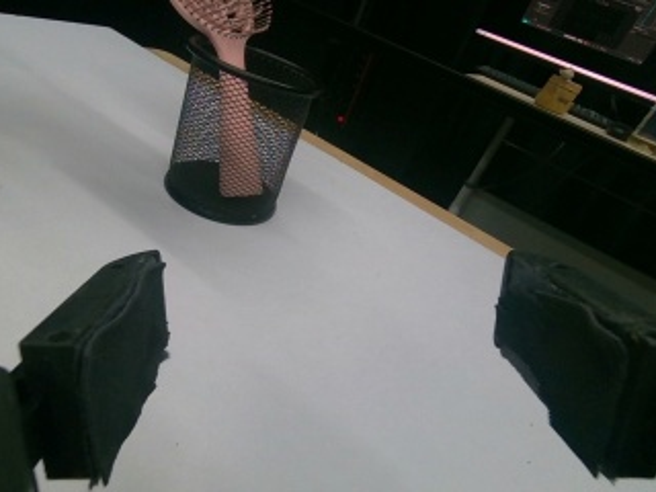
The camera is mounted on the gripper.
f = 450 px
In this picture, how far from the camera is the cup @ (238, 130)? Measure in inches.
It's about 10.5 in away.
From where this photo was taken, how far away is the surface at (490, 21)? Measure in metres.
1.499 m.
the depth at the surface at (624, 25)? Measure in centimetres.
About 136.5 cm.
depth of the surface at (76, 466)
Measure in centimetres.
It's roughly 6.2 cm from the lens.
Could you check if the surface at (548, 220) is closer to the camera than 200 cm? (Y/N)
Y
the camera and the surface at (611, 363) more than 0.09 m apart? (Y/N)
N
